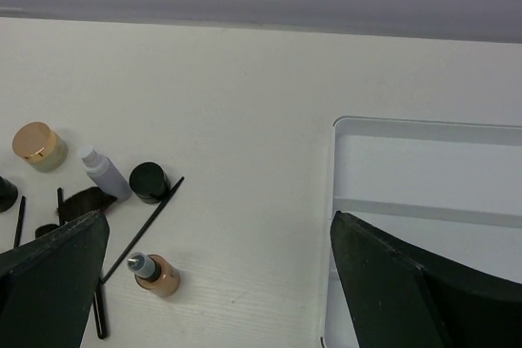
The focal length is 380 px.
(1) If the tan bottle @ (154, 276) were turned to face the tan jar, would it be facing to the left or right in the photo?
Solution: left
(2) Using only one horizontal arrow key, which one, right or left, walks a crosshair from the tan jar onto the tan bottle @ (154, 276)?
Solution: right
